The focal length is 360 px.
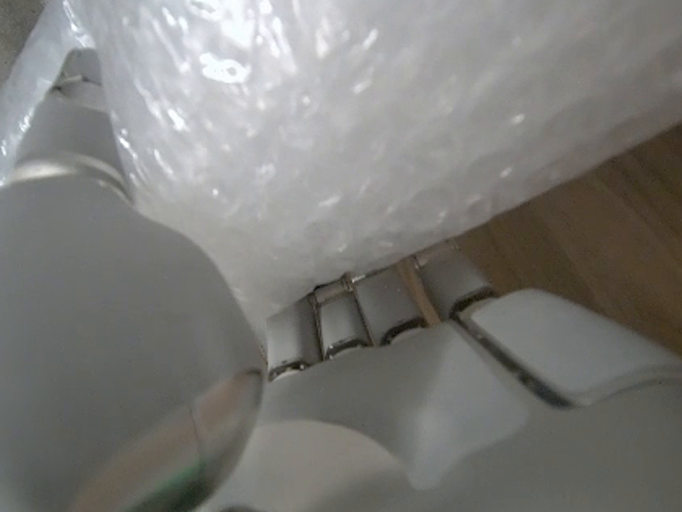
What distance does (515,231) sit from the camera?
231 millimetres

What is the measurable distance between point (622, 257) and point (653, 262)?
0.012 meters

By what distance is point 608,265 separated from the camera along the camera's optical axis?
7.18 inches

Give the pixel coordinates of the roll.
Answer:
(442, 91)

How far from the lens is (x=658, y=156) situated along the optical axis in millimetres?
173

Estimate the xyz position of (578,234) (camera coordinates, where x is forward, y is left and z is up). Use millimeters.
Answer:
(197, -118, 10)

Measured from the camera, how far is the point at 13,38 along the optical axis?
2.001 ft

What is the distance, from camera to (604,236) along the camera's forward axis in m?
0.186

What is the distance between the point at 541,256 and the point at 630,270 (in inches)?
1.69

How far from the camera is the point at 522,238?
22.6 cm

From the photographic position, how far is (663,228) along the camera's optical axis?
0.166m

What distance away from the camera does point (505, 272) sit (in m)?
0.233

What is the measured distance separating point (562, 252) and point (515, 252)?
0.028 metres

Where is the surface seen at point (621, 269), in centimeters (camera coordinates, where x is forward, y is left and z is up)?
(17.8, -12.5, -0.6)
